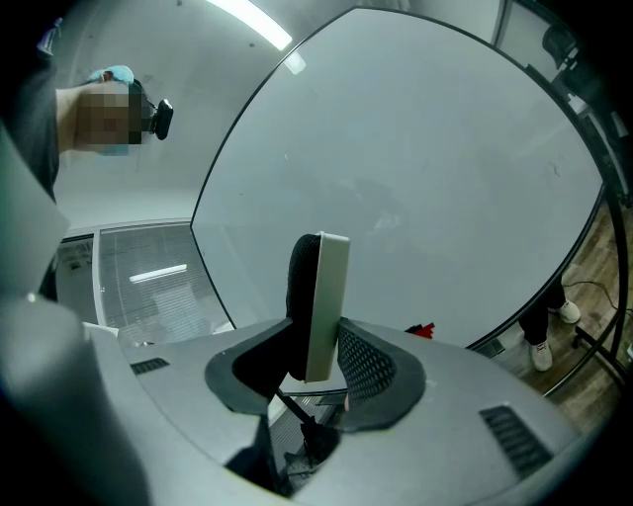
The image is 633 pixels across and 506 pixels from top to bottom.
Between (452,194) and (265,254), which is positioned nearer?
(452,194)

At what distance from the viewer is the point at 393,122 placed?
0.19 meters

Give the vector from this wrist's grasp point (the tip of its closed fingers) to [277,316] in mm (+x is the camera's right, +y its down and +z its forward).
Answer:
(-91, 112, 240)

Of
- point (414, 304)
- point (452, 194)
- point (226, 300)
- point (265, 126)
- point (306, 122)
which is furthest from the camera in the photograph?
point (226, 300)

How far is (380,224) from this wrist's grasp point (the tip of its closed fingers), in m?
0.18

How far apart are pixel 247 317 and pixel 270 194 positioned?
371 millimetres

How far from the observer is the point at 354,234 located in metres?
0.24

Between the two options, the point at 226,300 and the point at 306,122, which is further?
the point at 226,300

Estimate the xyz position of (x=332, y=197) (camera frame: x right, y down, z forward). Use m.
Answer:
(0.028, -0.093, 0.251)

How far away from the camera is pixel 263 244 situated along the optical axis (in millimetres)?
338

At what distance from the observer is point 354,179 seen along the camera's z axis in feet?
0.75

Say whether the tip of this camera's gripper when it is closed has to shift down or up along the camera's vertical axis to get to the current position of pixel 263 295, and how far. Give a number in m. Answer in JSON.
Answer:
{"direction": "down", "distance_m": 0.061}

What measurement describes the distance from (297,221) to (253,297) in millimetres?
252

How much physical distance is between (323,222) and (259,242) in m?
0.17

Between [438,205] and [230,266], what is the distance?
1.712 ft

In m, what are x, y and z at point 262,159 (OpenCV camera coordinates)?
(-0.132, -0.221, 0.320)

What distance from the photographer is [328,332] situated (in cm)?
10.0

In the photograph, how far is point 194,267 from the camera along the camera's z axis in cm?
113.8

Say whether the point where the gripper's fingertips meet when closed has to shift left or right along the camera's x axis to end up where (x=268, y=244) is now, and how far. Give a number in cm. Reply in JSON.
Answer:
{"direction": "left", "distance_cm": 10.3}

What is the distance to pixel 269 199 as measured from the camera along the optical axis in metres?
0.32

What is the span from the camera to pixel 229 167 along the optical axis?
1.265 ft

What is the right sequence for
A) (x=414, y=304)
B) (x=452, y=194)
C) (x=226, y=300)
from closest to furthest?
(x=452, y=194) → (x=414, y=304) → (x=226, y=300)

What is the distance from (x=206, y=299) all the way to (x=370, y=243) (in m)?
1.46

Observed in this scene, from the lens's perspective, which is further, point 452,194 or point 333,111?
point 333,111

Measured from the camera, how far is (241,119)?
1.150 feet

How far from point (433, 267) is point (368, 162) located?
0.19 meters

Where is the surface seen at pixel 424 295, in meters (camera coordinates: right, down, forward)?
(0.169, 0.072, 0.200)
